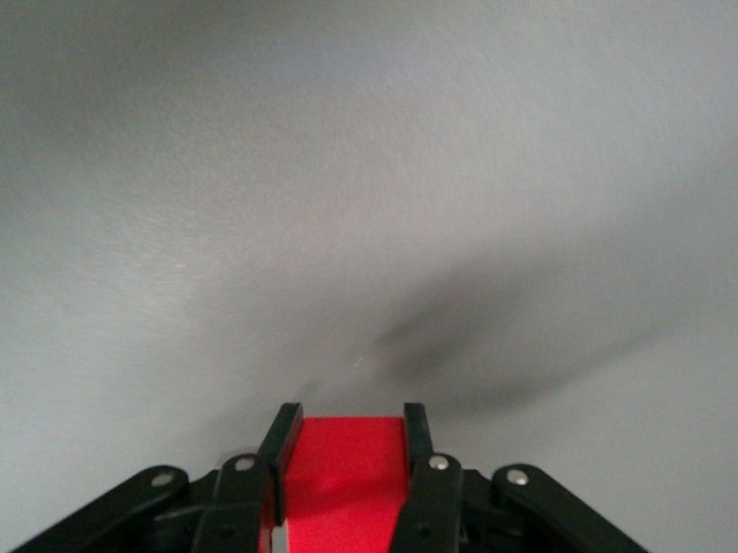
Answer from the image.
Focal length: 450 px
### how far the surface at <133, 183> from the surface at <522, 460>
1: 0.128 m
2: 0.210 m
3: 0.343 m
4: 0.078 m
2

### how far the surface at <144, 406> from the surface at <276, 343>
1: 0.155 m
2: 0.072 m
2

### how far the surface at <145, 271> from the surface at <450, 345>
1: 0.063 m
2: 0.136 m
2

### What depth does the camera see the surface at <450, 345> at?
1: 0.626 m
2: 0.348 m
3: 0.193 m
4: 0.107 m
3

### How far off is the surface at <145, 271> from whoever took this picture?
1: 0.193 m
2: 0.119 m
1

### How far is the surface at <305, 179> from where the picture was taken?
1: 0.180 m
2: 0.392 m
1

